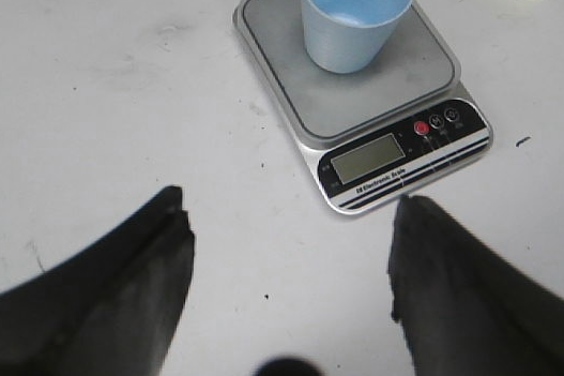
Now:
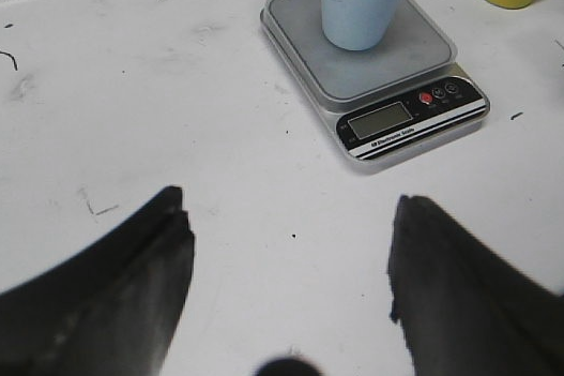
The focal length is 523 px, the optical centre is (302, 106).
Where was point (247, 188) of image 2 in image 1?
[216, 239]
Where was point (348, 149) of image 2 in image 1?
[330, 196]
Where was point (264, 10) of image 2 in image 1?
[238, 11]
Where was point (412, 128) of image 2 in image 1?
[403, 168]
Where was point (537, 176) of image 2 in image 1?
[540, 219]
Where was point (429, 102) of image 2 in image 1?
[425, 133]
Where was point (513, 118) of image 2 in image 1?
[518, 144]
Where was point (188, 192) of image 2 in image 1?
hidden
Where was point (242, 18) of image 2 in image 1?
[213, 13]
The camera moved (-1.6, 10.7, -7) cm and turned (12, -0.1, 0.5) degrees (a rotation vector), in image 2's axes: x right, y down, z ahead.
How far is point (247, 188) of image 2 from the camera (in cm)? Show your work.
In image 1: (216, 239)
Lens distortion: small
Corrected for the turn = (216, 239) rotated by (-12, 0.1, -0.5) degrees = (212, 365)
Parallax in y = 365 - 188 = 177 px
Pixels from centre = 365 - 106 = 259 px
Depth = (focal length * move down - pixels from centre * move ahead) / parallax = (523 * 10.7 - 259 * (-7)) / 177 = (5596.1 - (-1813)) / 177 = 7409.1 / 177 = 41.9 cm
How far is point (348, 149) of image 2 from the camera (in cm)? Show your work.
In image 1: (330, 196)
Lens distortion: small
Corrected for the turn = (330, 196) rotated by (-12, 0.1, -0.5) degrees = (334, 315)
Parallax in y = 315 - 149 = 166 px
Pixels from centre = 315 - 106 = 209 px
Depth = (focal length * move down - pixels from centre * move ahead) / parallax = (523 * 10.7 - 209 * (-7)) / 166 = (5596.1 - (-1463)) / 166 = 7059.1 / 166 = 42.5 cm
